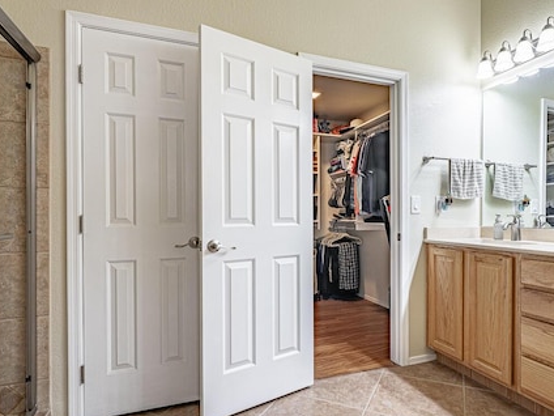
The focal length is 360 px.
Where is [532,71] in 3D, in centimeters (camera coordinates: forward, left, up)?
(234, -175, 93)

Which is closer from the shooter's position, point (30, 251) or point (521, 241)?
point (30, 251)

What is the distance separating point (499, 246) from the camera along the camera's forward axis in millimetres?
1899

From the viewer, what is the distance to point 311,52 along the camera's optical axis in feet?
7.48

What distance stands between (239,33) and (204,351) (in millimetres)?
1760

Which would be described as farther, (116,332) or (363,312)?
(363,312)

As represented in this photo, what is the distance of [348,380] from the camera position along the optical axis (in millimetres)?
2203

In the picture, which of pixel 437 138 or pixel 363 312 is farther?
pixel 363 312

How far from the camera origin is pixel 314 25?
230 cm

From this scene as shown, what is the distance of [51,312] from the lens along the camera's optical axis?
5.98ft

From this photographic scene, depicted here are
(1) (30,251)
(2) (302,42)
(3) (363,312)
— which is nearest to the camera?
(1) (30,251)

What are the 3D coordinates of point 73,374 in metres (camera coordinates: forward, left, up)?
(1.82, 1.00, -0.83)

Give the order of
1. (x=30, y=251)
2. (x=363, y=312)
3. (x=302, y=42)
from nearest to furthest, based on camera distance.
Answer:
(x=30, y=251) → (x=302, y=42) → (x=363, y=312)

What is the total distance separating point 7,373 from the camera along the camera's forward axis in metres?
1.70

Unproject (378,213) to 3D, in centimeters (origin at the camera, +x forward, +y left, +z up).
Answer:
(378, -111, -7)

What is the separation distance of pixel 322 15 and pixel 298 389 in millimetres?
2319

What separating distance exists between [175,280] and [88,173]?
0.70 m

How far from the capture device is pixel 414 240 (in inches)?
96.3

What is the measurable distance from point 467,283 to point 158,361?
73.5 inches

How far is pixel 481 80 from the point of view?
8.75ft

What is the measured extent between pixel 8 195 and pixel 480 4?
3311 millimetres

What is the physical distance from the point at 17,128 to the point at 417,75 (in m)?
2.39

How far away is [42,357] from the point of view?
70.6 inches
